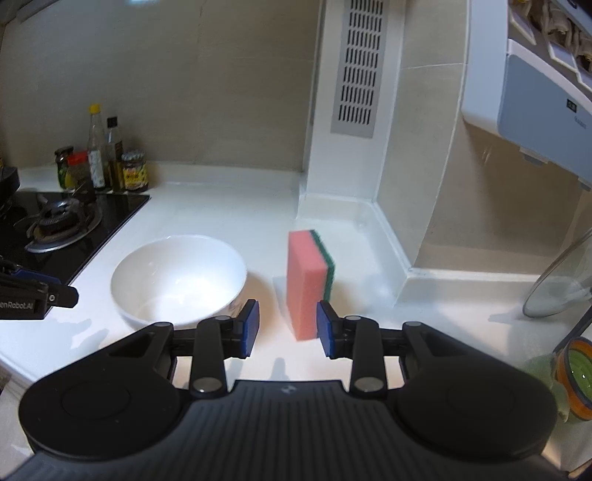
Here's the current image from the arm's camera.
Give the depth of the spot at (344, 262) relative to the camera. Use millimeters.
457 millimetres
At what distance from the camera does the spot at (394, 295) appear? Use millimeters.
371 millimetres
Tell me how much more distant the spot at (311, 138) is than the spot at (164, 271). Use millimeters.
169 millimetres
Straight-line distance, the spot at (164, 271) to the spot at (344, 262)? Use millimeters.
284 millimetres
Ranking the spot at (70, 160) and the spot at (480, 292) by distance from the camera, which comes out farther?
The spot at (70, 160)
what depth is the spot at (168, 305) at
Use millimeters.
324 millimetres
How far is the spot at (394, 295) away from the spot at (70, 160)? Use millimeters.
826 millimetres
